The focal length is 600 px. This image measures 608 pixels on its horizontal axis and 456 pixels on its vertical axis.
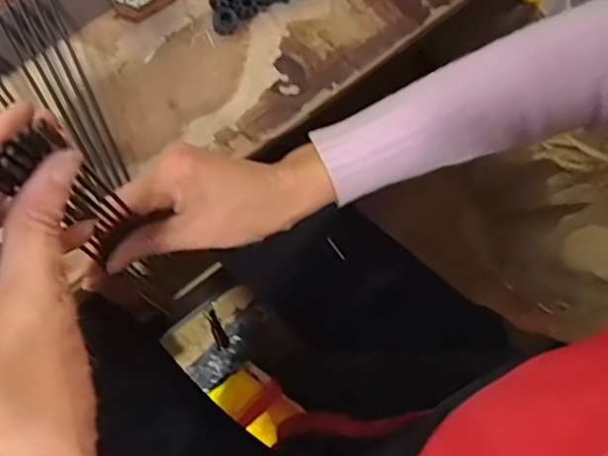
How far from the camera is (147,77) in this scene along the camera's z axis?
43.5 centimetres

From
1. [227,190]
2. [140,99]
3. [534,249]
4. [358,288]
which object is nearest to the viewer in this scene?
[227,190]

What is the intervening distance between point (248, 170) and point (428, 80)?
0.420 feet

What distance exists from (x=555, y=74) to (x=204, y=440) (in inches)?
14.89

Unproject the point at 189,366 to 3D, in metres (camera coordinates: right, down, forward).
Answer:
(-0.213, 0.253, 1.072)

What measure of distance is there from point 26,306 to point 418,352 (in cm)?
35.8

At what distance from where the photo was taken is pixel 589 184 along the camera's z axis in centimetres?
54.3

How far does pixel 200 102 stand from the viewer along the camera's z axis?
43.3 centimetres

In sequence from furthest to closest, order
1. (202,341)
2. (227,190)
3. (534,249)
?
1. (202,341)
2. (534,249)
3. (227,190)

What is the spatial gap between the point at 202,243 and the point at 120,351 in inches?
7.78

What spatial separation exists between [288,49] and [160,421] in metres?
0.323

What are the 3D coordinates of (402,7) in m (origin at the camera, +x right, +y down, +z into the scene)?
(0.070, -0.166, 0.468)

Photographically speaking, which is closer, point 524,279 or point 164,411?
point 164,411

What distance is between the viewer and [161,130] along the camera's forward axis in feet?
1.396

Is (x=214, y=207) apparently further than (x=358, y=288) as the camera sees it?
No

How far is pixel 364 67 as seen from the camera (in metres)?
0.451

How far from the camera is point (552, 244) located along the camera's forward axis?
648mm

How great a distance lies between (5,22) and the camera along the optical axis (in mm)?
402

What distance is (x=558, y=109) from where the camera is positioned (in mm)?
380

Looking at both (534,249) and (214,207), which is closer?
(214,207)

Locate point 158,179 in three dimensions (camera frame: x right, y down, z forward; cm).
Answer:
(-8.6, -2.8, 34.0)

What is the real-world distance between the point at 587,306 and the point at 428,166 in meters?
0.353

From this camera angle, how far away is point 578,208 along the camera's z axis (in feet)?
1.896
